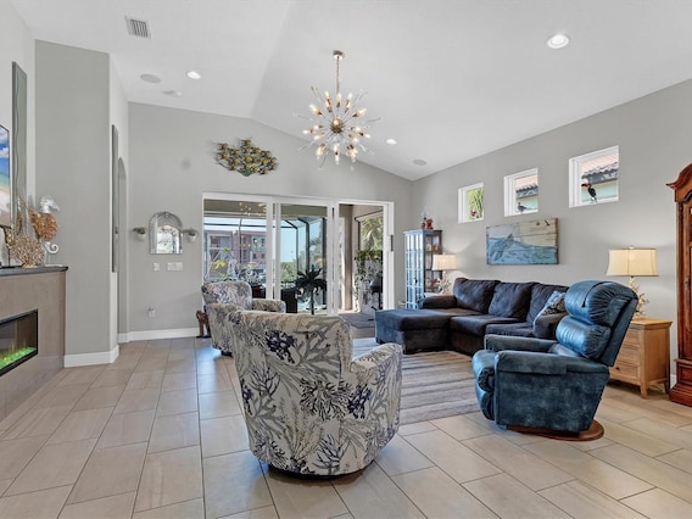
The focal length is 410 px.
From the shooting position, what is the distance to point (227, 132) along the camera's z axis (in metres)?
6.81

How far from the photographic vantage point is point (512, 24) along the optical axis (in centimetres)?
351

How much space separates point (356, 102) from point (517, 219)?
9.08 ft

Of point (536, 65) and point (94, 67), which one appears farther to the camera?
point (94, 67)

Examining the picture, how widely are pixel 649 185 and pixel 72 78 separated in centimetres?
634

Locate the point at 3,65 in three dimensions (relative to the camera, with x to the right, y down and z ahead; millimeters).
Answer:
(-3179, -1802, 3779)

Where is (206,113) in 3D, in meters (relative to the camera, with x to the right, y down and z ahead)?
(-2.29, -2.39, 6.67)

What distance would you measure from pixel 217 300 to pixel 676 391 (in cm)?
485

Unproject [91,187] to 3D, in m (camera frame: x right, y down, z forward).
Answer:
(-2.97, -0.85, 4.76)

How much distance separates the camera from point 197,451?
8.43 feet

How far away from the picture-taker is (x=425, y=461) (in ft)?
7.95

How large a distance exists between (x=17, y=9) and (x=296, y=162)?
4071 millimetres

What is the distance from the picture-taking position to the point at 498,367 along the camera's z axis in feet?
9.09

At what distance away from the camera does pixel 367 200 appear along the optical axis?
7845 mm

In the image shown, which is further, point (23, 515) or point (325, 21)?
point (325, 21)

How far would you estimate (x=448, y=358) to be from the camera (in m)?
4.96

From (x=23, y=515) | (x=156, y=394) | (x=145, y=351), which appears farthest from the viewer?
(x=145, y=351)

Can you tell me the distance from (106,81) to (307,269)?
4189mm

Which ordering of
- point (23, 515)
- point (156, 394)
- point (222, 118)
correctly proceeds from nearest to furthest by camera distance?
point (23, 515) < point (156, 394) < point (222, 118)

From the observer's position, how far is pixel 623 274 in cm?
378

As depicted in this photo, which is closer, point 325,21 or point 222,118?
point 325,21

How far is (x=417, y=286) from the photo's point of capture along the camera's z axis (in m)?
7.33

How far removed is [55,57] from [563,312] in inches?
241
